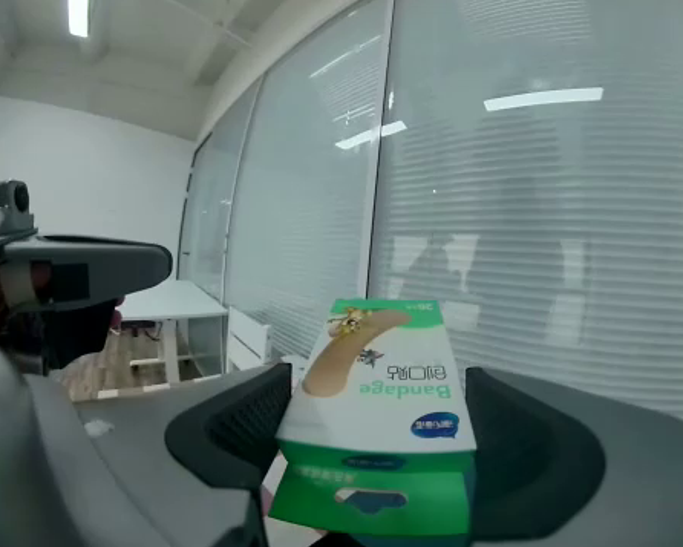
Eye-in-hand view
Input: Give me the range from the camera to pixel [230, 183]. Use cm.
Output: Roughly 139.3 cm from the viewpoint.
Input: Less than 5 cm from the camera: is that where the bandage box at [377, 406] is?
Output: Nope
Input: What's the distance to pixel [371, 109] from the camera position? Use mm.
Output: Roughly 606 mm.
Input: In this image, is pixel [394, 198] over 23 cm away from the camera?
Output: Yep
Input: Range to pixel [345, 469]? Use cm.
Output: It's 6.8 cm away.
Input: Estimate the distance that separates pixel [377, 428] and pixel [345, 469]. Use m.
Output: Roughly 0.019 m in a straight line.
